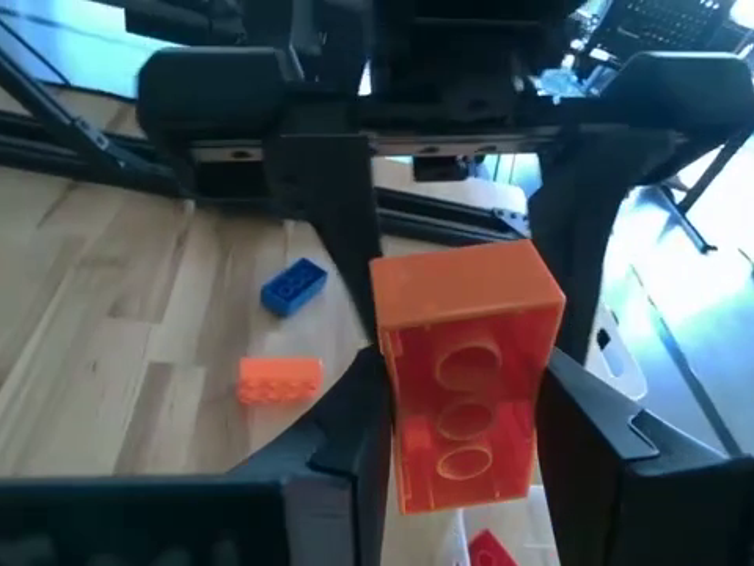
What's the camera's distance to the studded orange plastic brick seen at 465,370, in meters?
Roughly 0.091 meters from the viewpoint.

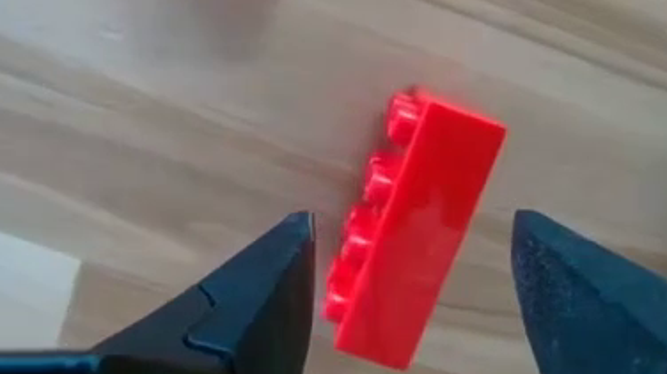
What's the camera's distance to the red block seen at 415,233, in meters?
Roughly 0.133 meters from the viewpoint.

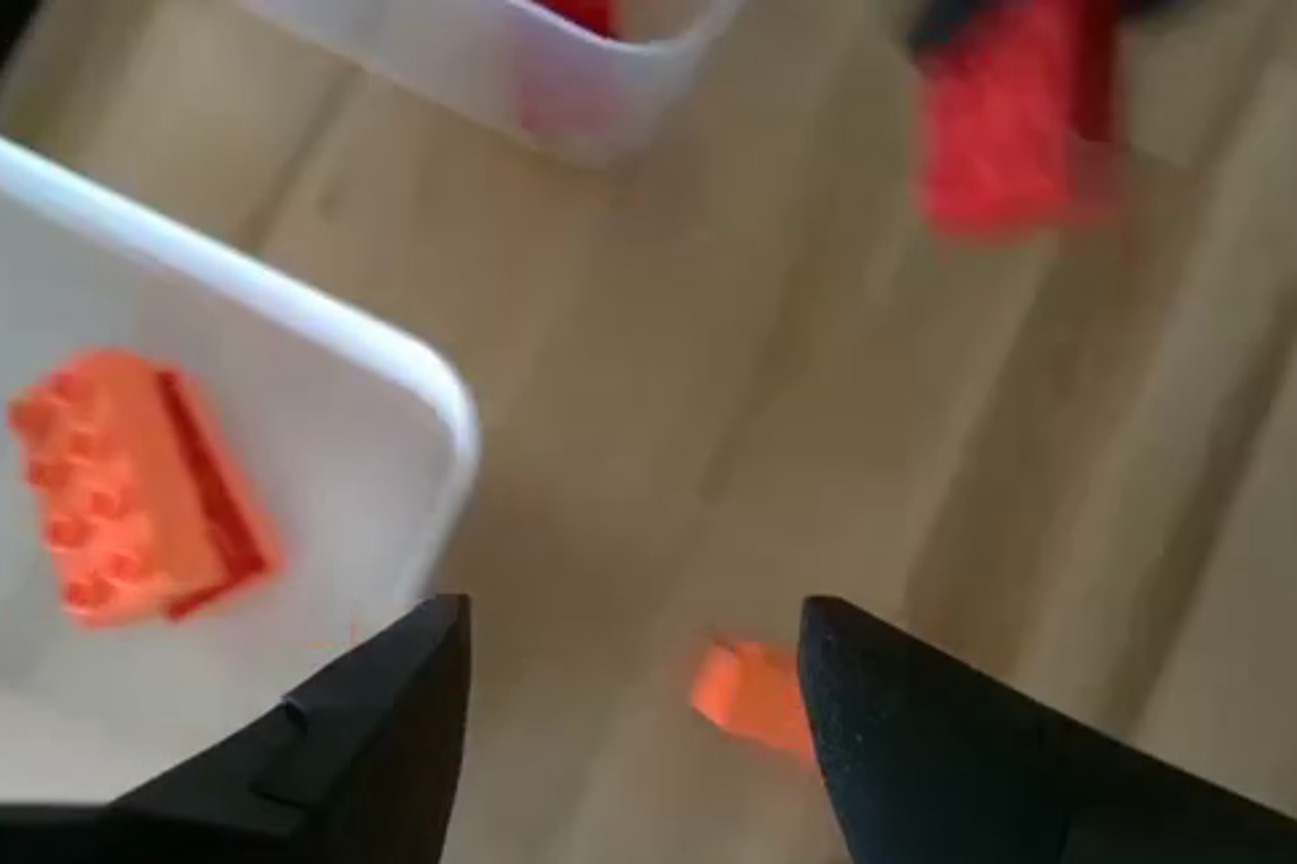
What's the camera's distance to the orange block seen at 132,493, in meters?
Roughly 0.207 meters from the viewpoint.

